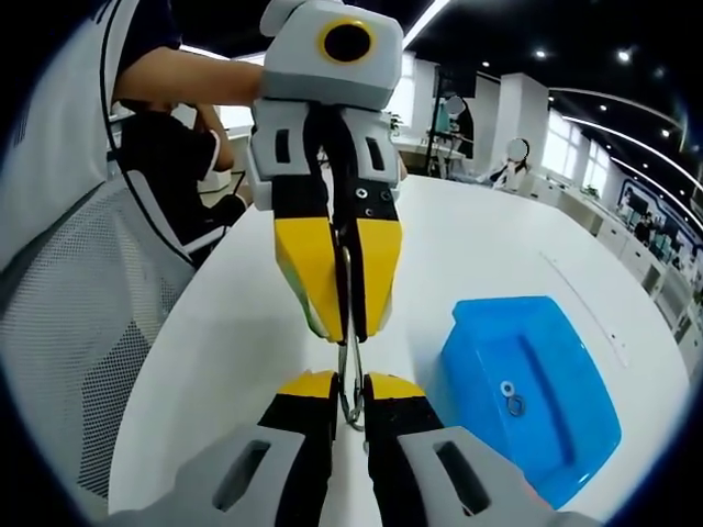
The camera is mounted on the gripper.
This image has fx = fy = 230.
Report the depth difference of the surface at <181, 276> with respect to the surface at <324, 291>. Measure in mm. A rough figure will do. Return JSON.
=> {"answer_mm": 150}
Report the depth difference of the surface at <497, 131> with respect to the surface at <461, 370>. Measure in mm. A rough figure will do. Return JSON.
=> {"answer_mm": 2964}
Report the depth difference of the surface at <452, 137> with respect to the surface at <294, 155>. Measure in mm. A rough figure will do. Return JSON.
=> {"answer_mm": 1427}
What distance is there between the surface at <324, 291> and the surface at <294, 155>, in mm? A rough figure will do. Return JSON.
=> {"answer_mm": 62}
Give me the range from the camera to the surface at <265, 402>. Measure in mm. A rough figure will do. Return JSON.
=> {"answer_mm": 138}
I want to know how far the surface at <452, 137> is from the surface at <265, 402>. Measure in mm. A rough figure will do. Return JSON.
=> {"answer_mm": 1982}
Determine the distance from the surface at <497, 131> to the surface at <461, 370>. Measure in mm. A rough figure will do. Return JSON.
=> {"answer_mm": 4695}
